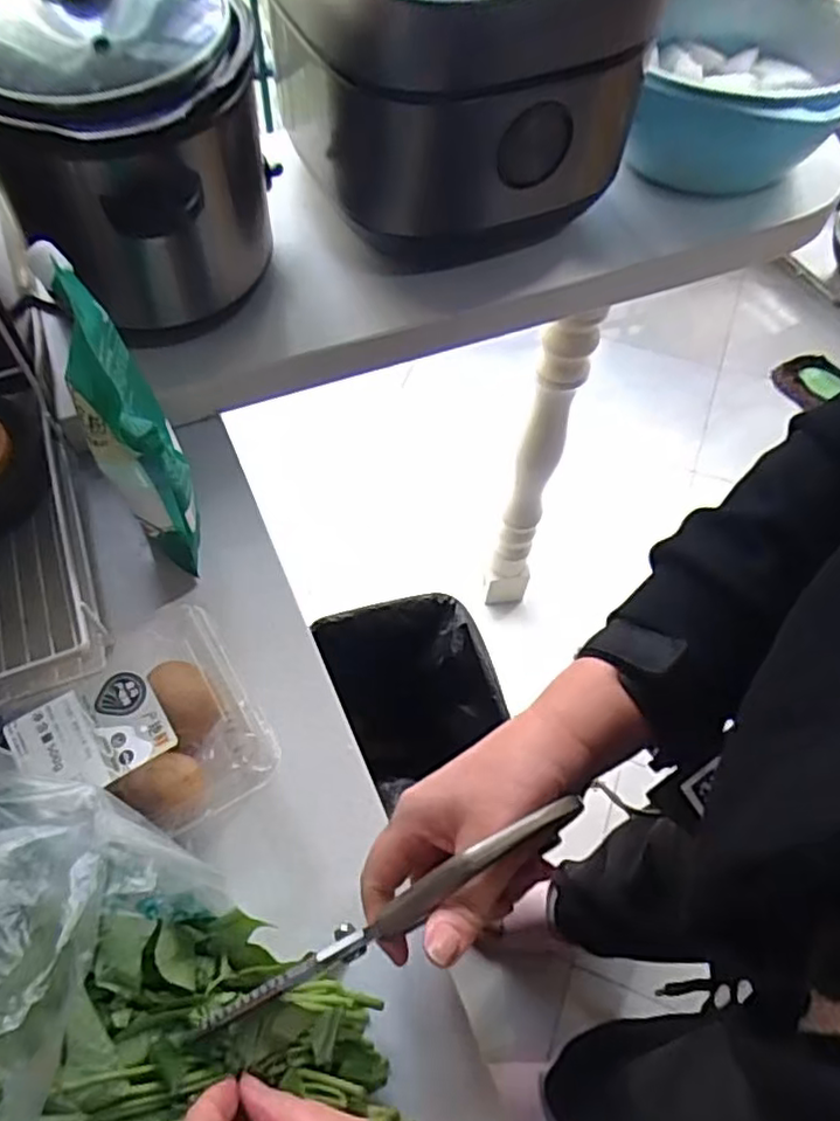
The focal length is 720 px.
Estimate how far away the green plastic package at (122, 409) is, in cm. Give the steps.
Edges: (29, 246), (198, 569)
True size ≈ 24.0 cm
Size in the image = √((198 - 29)² + (569 - 246)²) = 365 px
Distance = focal length · true size / size in the image = 720 · 24.0 / 365 = 47.3 cm
